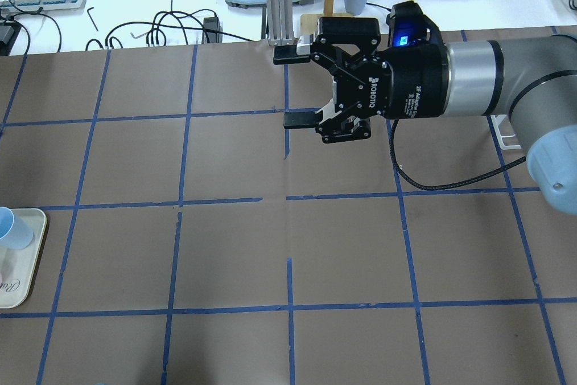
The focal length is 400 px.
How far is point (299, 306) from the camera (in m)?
0.783
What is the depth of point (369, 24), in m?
0.377
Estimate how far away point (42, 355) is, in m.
0.772
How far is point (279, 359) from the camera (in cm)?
74.5
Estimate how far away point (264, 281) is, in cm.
80.8
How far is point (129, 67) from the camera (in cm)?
107.3
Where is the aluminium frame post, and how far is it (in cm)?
(280, 12), 97.3 cm
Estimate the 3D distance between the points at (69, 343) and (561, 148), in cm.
84.7
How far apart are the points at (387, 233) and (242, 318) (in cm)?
34.8
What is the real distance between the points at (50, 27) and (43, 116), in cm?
44.2
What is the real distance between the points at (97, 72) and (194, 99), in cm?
29.4
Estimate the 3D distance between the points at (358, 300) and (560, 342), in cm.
37.2
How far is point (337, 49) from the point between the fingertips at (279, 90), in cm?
7.6
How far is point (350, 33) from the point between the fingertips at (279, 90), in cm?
10.4
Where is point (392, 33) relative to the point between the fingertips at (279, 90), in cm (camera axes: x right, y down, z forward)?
13.0, -7.1, 1.8
